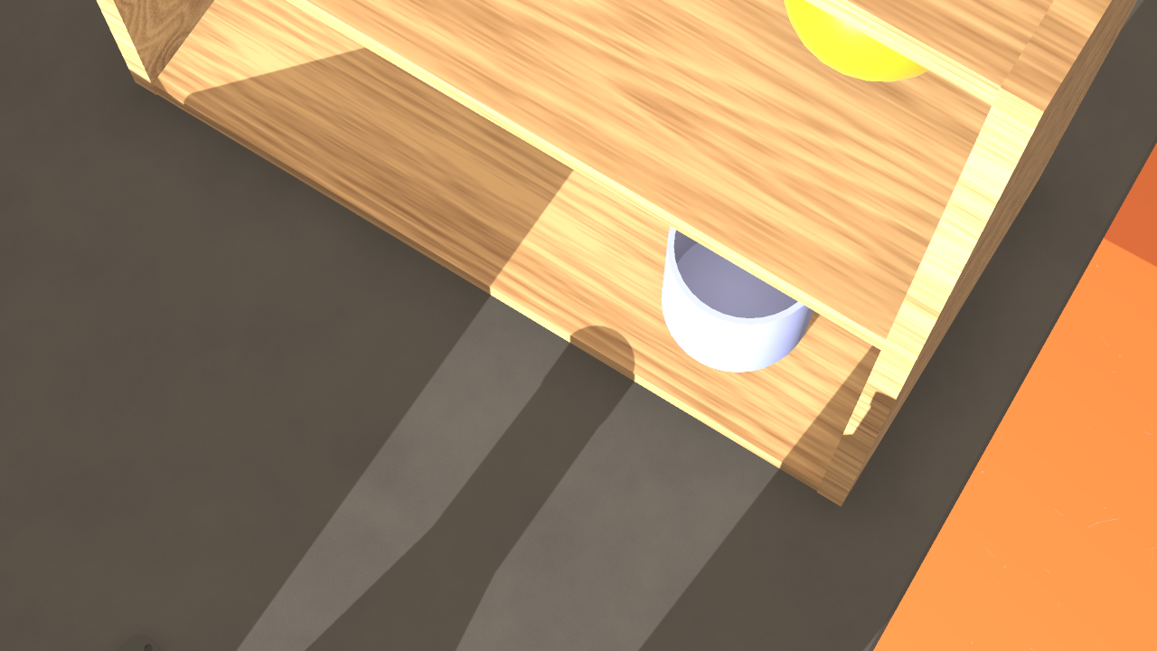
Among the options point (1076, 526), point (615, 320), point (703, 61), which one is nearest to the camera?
point (703, 61)

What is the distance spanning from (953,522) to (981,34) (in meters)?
1.44

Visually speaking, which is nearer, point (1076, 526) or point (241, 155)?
point (241, 155)

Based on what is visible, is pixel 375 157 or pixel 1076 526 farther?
pixel 1076 526

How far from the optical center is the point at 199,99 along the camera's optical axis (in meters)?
1.15

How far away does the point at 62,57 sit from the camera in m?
1.18

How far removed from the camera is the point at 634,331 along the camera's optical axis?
111.7cm

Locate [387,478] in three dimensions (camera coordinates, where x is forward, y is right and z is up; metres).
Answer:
(1.109, -0.094, -0.075)

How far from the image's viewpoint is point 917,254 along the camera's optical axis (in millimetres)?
870

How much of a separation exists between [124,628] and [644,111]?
0.39 metres

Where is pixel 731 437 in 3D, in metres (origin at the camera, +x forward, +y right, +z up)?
(1.110, 0.075, -0.055)

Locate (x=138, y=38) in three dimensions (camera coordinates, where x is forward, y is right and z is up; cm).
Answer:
(110.9, -21.6, 14.1)

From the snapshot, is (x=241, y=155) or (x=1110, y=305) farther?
(x=1110, y=305)

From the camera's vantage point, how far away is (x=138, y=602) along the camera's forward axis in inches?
42.95

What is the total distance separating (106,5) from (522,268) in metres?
0.24

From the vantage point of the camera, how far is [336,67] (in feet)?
3.80

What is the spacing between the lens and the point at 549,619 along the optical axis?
1089 mm

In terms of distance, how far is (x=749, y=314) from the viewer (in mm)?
1115

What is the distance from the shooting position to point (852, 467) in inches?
40.72

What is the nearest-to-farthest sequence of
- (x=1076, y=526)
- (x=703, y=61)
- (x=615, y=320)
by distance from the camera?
(x=703, y=61) → (x=615, y=320) → (x=1076, y=526)

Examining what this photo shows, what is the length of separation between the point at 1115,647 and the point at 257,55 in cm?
113.6

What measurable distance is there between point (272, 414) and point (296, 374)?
0.02 metres

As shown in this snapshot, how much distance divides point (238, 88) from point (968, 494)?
1.06 m
